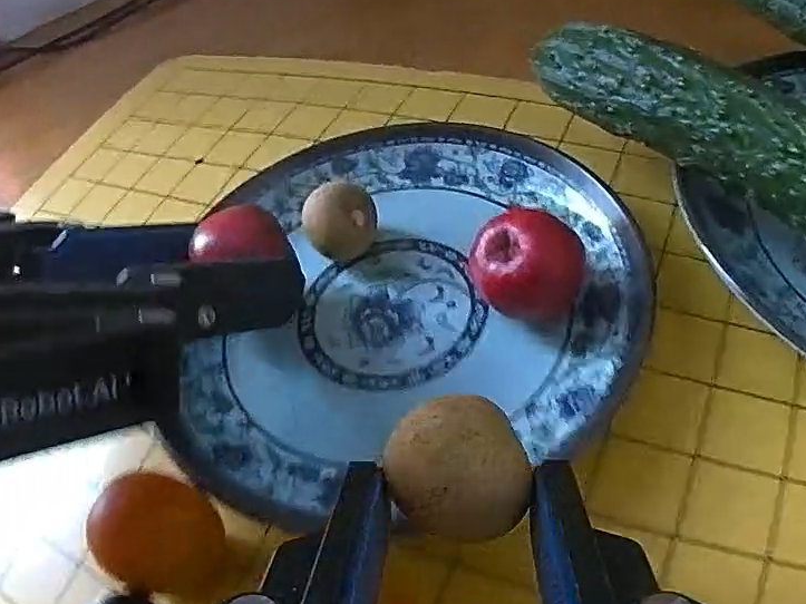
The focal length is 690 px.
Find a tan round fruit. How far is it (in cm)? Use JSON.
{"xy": [458, 469], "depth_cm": 10.9}
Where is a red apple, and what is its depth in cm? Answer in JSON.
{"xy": [526, 263], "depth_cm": 17.2}
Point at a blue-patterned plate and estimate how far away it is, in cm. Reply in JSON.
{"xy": [396, 328], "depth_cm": 19.6}
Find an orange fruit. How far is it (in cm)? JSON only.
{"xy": [155, 534], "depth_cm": 13.7}
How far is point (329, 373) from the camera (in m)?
0.19
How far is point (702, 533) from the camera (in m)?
0.15
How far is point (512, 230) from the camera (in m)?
0.18
